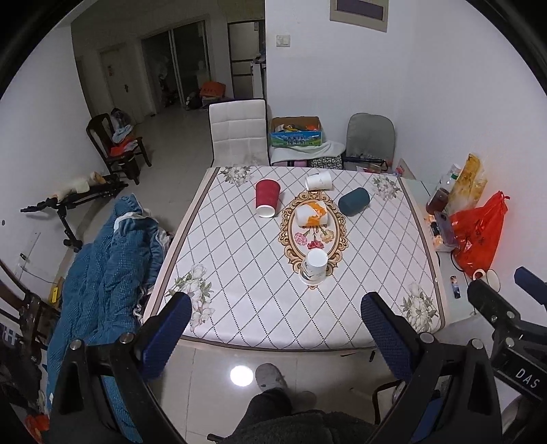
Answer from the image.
Prompt: If you measured from the camera, would the surface at (x=143, y=171) or the surface at (x=351, y=244) be closer? Reply in plain English.
Response: the surface at (x=351, y=244)

Prompt: How far off is the surface at (x=163, y=116) from the surface at (x=386, y=160) in feet? Reply in plain English.
Response: About 13.7 ft.

Prompt: the surface at (x=386, y=160) vs the surface at (x=385, y=250), which is further away
Reply in plain English.
Response: The surface at (x=386, y=160), I'd say.

Prompt: Between the surface at (x=175, y=218) and the surface at (x=292, y=366), which is nearer the lens? Reply in plain English.
Response: The surface at (x=292, y=366) sits closer.

Prompt: i need the depth for the surface at (x=163, y=116)
Answer in feet. Reply in plain English.
Response: Maybe 11.0 ft.

Prompt: Q: distance between the surface at (x=143, y=171) and the surface at (x=175, y=218) in feet? Reply in plain English.
Response: Looks like 3.6 ft.

Prompt: Estimate how far the surface at (x=292, y=366) lies from the surface at (x=385, y=250) in the physical scene. Answer in feet. Reply in plain English.
Response: About 2.7 ft, straight-line.

